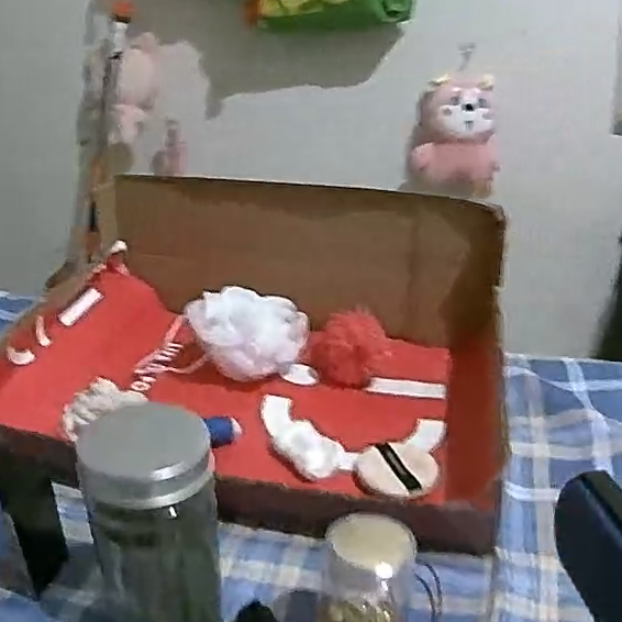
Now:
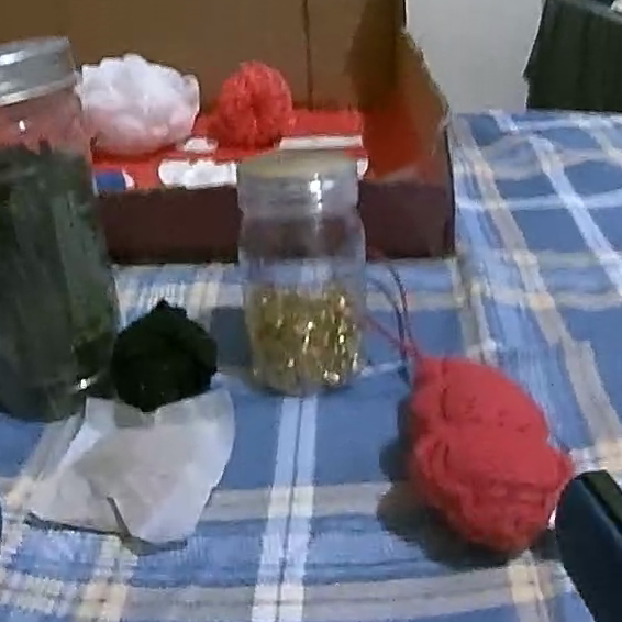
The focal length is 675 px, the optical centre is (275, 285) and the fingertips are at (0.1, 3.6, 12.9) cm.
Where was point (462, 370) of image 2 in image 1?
out of view
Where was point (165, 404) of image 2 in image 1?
out of view
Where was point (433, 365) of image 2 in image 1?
out of view
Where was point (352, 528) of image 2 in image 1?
out of view
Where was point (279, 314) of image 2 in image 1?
[341, 615]
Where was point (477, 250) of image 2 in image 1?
[512, 556]
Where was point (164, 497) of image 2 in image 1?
out of view
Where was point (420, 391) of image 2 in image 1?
out of view
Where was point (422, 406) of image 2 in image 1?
out of view
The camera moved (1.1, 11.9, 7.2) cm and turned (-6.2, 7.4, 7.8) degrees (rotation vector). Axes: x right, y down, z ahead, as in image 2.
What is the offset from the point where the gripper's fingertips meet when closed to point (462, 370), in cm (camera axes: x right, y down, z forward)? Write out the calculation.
Same point in image 1: out of view, so can't triangulate
Estimated depth ≈ 20.2 cm
Right of the camera ≈ 5.8 cm
Down from the camera ≈ 2.6 cm
Offset = (right, down, depth) - fingertips = (5.8, 2.6, 20.2) - (0.1, 3.6, 12.9) = (5.7, -1.0, 7.3) cm
If I closed now, would that point be between the fingertips? no
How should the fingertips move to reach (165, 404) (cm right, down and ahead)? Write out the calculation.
Same point in image 1: out of view, so can't triangulate
Estimated depth ≈ 22.3 cm
Right of the camera = (x - centre x) · depth / focal length = (165 - 275) · 22.3 / 675 = -3.6 cm
Down from the camera = (y - centre y) · depth / focal length = (404 - 285) · 22.3 / 675 = 3.9 cm
Offset = (right, down, depth) - fingertips = (-3.6, 3.9, 22.3) - (0.1, 3.6, 12.9) = (-3.7, 0.3, 9.4) cm
If I closed now, would that point be between the fingertips? no
